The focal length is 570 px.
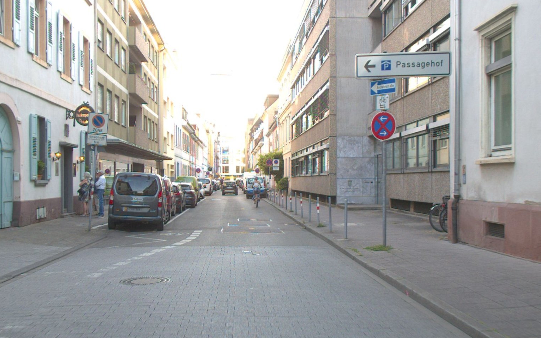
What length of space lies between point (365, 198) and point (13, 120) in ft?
63.4

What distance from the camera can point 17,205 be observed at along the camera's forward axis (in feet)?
54.7

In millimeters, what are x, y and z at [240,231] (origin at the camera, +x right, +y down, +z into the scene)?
(-916, 1846, 17448)

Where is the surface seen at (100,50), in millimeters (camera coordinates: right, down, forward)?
(-8076, -5344, 26956)

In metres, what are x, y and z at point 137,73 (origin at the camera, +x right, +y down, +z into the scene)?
(-9.18, -6.27, 39.24)

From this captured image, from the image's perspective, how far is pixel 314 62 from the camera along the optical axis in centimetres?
3774

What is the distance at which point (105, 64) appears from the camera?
1105 inches

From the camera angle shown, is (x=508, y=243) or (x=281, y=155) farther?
(x=281, y=155)

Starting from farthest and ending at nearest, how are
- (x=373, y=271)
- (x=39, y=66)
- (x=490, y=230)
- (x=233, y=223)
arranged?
(x=233, y=223) → (x=39, y=66) → (x=490, y=230) → (x=373, y=271)

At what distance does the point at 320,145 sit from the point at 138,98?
12.1 metres

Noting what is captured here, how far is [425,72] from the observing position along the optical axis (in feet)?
40.1

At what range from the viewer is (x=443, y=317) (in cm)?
663

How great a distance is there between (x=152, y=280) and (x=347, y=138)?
22988mm

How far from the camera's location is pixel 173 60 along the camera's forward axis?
2324 inches

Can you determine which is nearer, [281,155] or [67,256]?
[67,256]

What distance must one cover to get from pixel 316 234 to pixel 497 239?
653 centimetres

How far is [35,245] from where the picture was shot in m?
13.6

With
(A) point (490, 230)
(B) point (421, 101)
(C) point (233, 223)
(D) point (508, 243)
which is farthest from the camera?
(B) point (421, 101)

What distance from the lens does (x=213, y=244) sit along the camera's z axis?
46.1 feet

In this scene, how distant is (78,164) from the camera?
22946 millimetres

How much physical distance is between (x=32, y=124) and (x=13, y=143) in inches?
44.1

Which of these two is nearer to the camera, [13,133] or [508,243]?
[508,243]

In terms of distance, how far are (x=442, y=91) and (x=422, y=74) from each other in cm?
810
